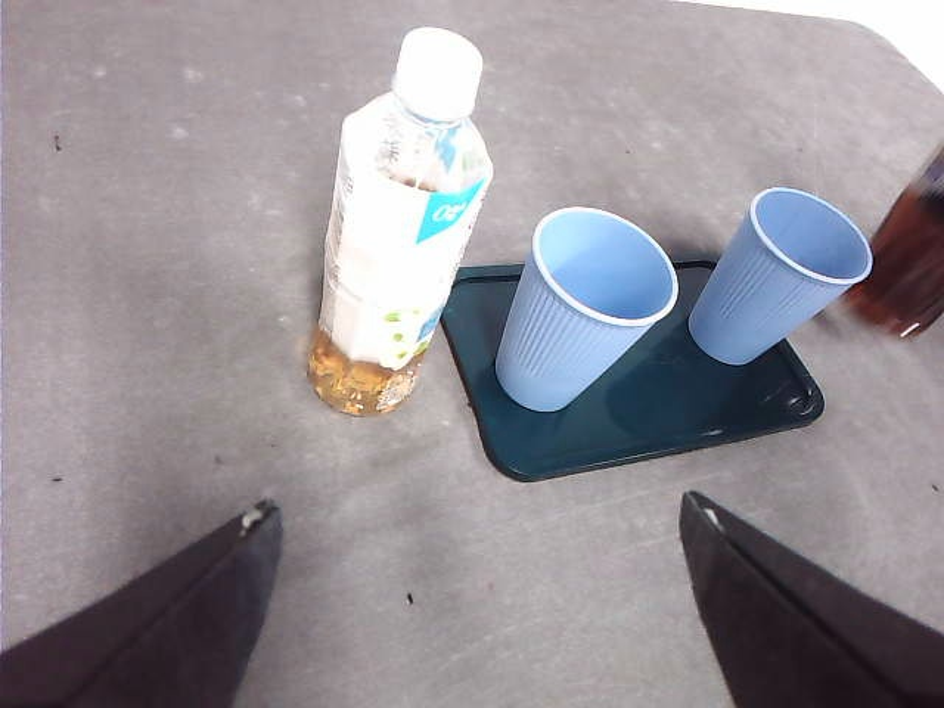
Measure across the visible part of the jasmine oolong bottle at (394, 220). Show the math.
Physical size ≈ 6.0 cm
Opposite edges: (330, 211), (470, 232)
Size in the image = sqrt((470 - 330)^2 + (232 - 211)^2) = 142 px
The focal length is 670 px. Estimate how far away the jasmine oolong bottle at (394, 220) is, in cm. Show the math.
Depth = focal length * physical size / size in the image = 670 * 6.0 / 142 = 28.3 cm
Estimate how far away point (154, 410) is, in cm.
35.4
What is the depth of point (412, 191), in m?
0.251
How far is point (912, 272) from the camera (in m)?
0.467
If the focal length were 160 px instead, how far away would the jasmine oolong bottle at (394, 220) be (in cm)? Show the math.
Depth = focal length * physical size / size in the image = 160 * 6.0 / 142 = 6.8 cm
